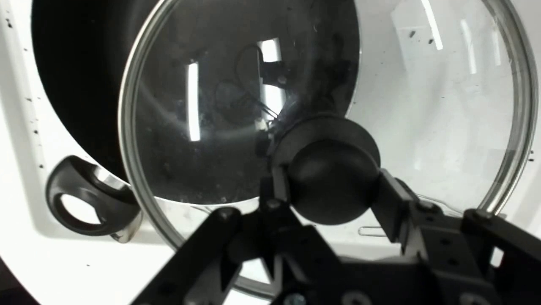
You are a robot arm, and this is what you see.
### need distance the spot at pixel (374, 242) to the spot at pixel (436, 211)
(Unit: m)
0.345

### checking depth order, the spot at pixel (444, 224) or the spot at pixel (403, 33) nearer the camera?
spot at pixel (444, 224)

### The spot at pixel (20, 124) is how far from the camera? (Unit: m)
0.370

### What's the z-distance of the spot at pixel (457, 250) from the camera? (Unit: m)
0.094

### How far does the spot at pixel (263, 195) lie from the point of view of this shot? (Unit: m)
0.142

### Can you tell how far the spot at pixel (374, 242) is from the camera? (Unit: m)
0.442

